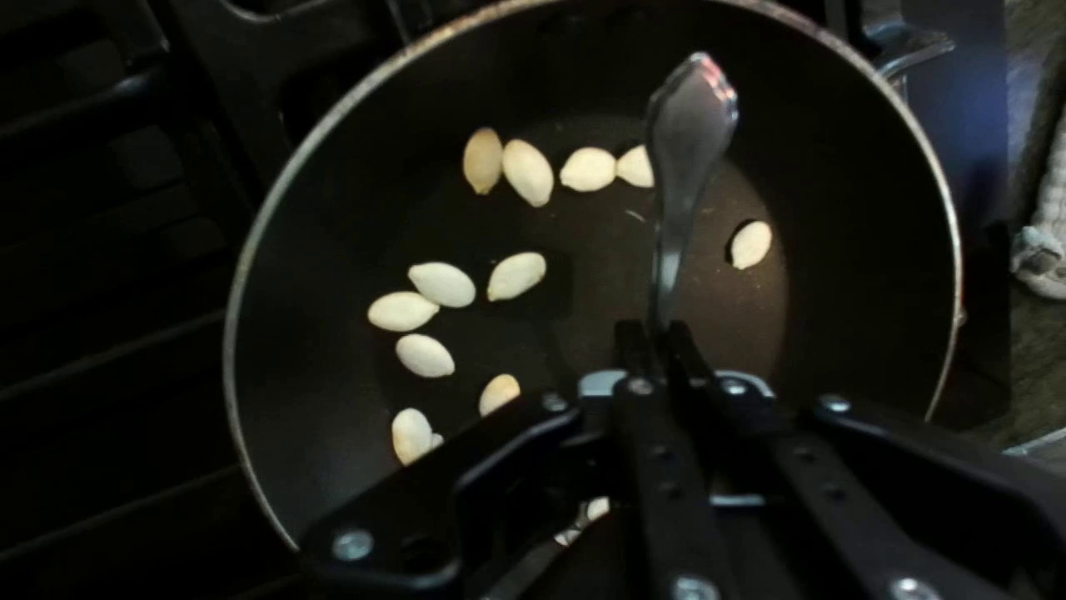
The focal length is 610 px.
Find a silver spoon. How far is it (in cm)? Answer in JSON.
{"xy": [686, 130], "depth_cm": 13.4}
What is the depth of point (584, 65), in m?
0.16
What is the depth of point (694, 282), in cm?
20.0
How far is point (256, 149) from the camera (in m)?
0.19
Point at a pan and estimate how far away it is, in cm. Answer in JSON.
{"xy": [830, 319], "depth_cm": 19.9}
